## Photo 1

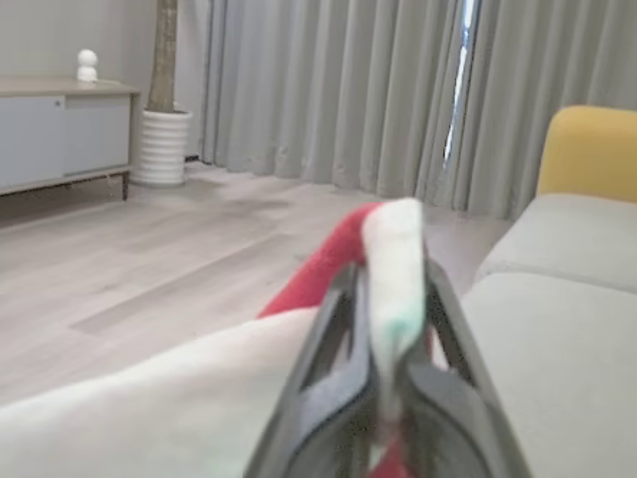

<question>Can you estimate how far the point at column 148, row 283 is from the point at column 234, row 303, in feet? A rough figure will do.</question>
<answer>1 ft</answer>
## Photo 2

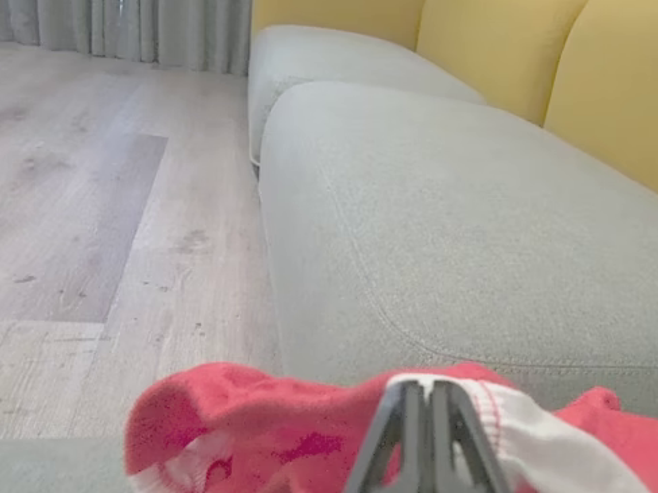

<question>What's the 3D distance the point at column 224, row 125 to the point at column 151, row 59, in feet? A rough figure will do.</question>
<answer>4 ft</answer>
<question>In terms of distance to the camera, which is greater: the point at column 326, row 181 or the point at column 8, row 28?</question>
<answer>the point at column 8, row 28</answer>
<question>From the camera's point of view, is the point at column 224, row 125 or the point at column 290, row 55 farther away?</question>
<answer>the point at column 224, row 125</answer>
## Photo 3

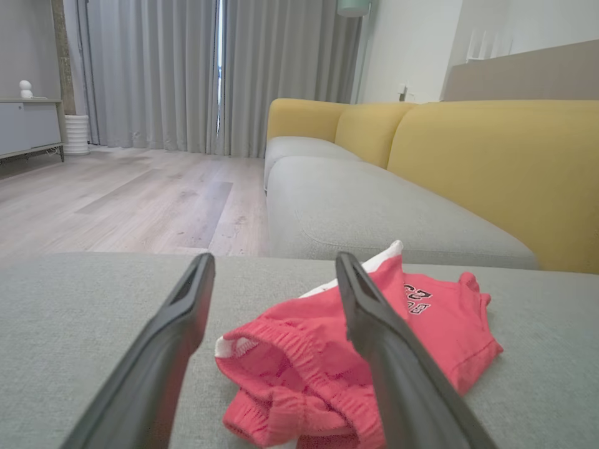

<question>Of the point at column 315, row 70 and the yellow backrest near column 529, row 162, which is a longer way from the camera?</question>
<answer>the point at column 315, row 70</answer>
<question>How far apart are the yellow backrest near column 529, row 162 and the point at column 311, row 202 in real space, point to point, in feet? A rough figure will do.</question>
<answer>2 ft</answer>
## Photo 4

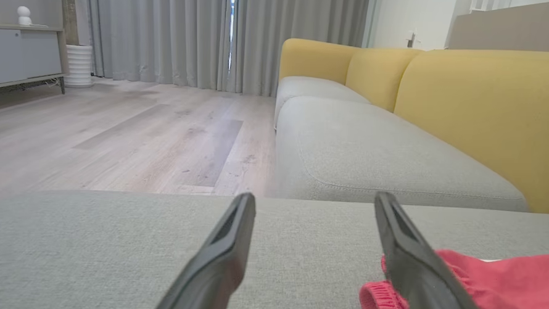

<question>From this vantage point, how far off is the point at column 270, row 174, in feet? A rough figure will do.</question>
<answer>5 ft</answer>
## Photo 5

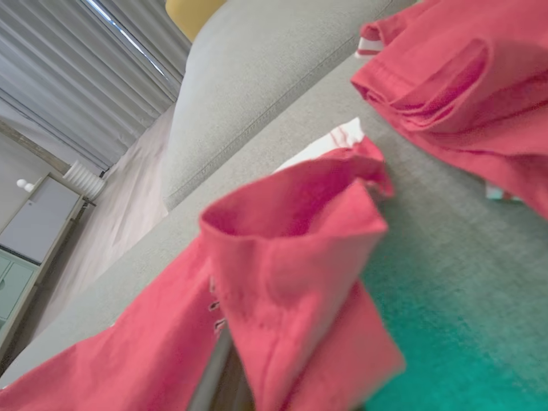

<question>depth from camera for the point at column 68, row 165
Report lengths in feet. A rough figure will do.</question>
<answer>10 ft</answer>
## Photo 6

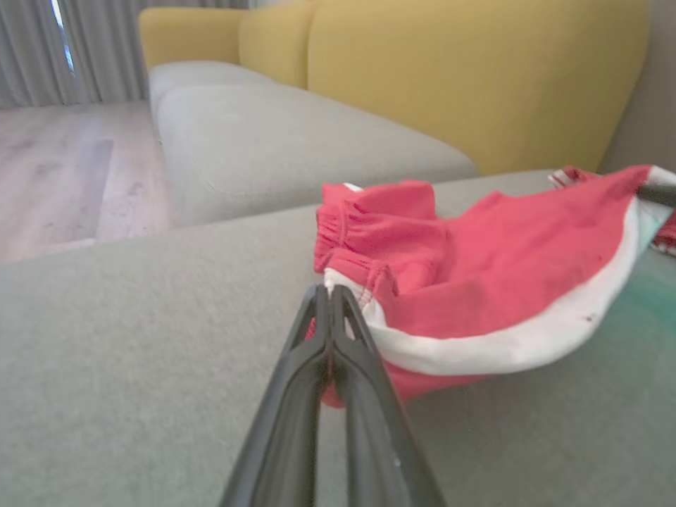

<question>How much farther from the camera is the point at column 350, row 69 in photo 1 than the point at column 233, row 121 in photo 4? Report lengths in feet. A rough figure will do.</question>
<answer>5 ft</answer>
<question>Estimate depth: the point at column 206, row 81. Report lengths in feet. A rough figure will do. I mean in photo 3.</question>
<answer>11 ft</answer>
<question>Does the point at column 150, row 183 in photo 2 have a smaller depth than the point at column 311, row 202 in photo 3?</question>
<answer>no</answer>
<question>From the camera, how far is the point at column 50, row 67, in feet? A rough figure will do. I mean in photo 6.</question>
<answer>8 ft</answer>
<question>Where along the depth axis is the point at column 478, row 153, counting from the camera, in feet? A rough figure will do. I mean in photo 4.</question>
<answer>3 ft</answer>
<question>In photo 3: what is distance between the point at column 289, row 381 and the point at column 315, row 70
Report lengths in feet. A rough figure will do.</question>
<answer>12 ft</answer>
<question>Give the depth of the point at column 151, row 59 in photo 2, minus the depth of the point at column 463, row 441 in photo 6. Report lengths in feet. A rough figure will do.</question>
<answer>11 ft</answer>
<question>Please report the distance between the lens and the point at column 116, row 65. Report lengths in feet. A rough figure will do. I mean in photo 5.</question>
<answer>10 ft</answer>
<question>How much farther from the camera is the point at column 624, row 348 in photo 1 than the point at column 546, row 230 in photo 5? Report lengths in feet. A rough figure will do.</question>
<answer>3 ft</answer>
